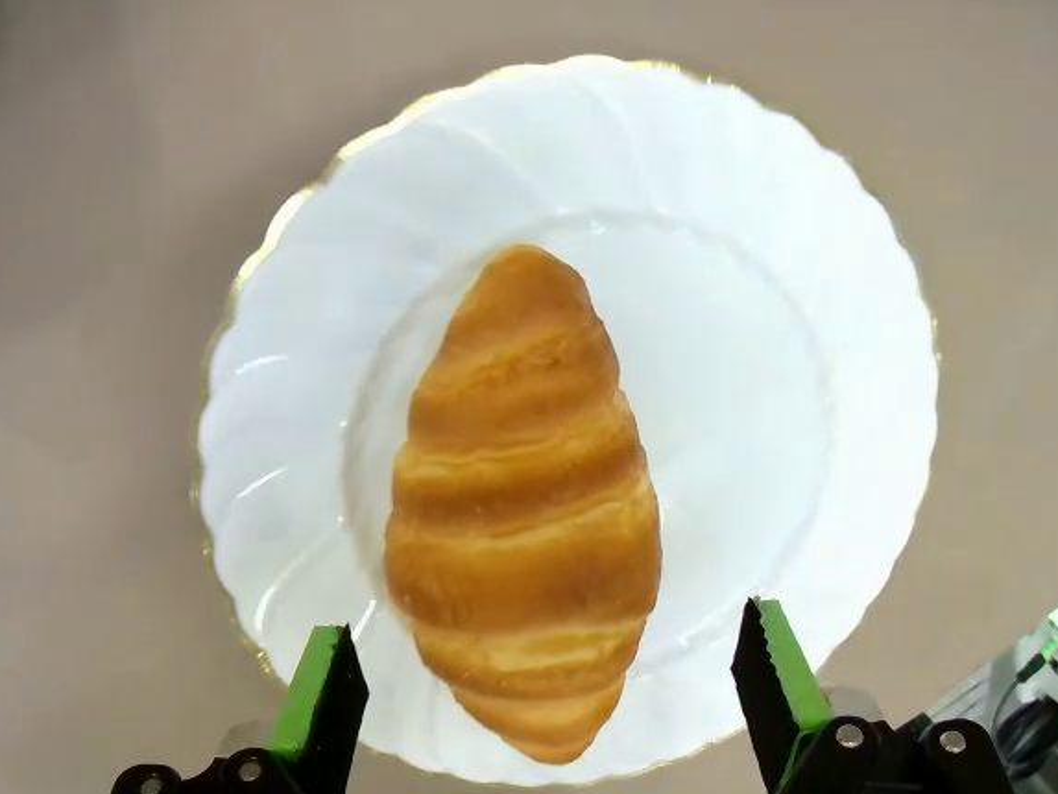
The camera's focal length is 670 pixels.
The breadth of the bread at pixel 521,541 is about 0.064 m.
The bread at pixel 521,541 sits 0.145 m from the camera.
